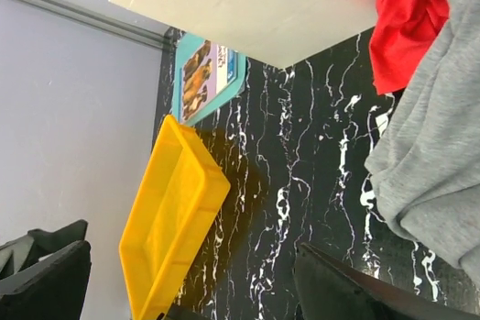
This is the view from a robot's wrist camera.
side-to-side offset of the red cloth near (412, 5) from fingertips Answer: right 17.9 centimetres
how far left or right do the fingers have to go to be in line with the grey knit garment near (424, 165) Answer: right 16.7 centimetres
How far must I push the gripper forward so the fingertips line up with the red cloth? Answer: roughly 22.2 centimetres
